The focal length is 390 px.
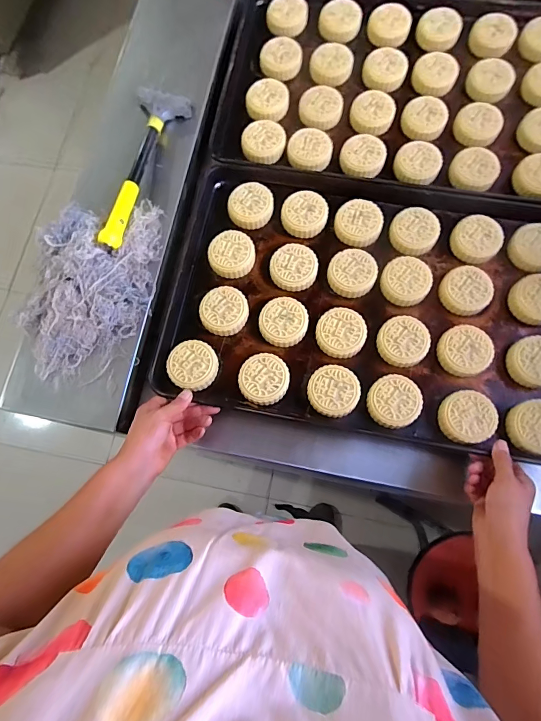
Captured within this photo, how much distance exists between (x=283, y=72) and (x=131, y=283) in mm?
484

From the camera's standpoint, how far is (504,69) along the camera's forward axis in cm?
69.0

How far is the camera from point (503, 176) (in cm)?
66.9

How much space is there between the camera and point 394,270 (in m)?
0.599

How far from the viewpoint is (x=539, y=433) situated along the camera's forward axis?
511 mm

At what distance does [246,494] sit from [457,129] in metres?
1.186

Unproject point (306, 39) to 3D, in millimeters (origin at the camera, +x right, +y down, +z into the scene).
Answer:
(68, -602, 785)

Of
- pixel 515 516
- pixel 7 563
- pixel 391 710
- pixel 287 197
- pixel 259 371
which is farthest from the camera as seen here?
pixel 287 197

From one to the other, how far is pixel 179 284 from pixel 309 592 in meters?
0.471

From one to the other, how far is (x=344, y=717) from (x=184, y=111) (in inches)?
31.29

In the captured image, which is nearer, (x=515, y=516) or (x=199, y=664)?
(x=199, y=664)

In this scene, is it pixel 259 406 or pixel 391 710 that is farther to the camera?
pixel 259 406

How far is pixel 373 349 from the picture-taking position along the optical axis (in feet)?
1.916

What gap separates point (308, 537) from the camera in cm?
40.4

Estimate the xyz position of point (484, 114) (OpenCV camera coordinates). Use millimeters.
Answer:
(353, -403, 678)

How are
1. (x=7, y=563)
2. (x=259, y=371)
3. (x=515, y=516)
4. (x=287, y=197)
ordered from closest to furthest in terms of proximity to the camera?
(x=7, y=563) < (x=515, y=516) < (x=259, y=371) < (x=287, y=197)

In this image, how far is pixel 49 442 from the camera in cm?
164.0

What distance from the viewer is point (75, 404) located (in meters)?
0.559

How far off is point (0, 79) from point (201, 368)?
2215mm

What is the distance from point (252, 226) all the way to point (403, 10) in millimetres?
484

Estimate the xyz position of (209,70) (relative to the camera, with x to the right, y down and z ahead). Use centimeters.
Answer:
(-10.6, -50.0, 71.7)

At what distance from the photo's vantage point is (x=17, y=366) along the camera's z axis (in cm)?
56.4

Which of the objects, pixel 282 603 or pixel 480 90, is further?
pixel 480 90
